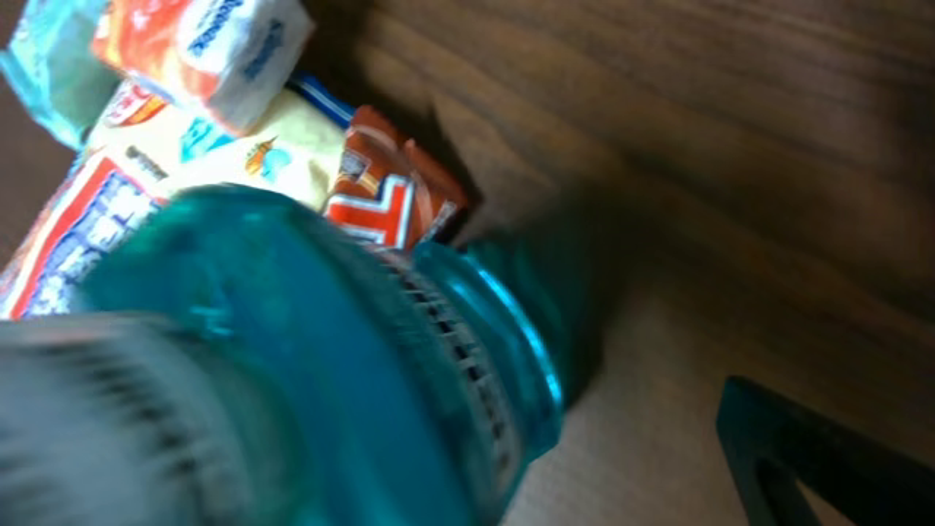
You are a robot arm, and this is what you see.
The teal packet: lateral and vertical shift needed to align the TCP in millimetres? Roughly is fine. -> Left by 176 millimetres, up by 56 millimetres.
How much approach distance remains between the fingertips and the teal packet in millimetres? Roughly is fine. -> Approximately 146 millimetres.
